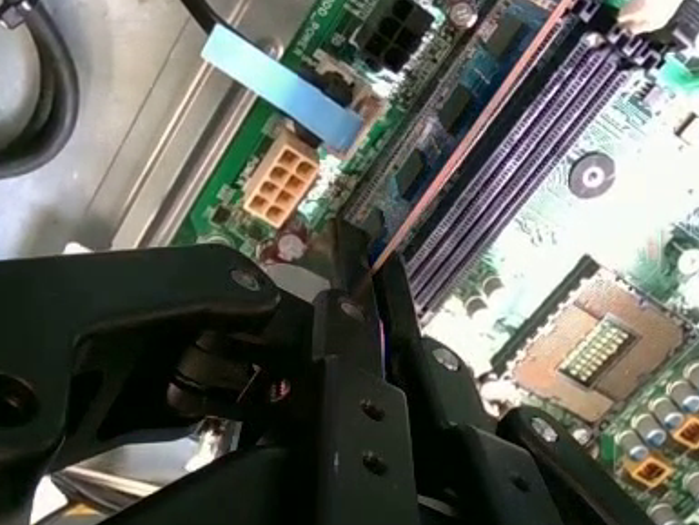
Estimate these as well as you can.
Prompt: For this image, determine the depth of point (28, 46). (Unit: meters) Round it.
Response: The depth is 0.17 m.

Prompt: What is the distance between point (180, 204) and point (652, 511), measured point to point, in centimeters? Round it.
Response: Just about 18 cm.

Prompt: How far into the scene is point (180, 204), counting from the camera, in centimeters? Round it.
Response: It's roughly 18 cm from the lens.

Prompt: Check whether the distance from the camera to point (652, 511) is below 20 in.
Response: yes

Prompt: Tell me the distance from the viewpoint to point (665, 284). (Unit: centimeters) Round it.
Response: It's about 20 cm away.

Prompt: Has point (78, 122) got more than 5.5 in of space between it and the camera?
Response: yes

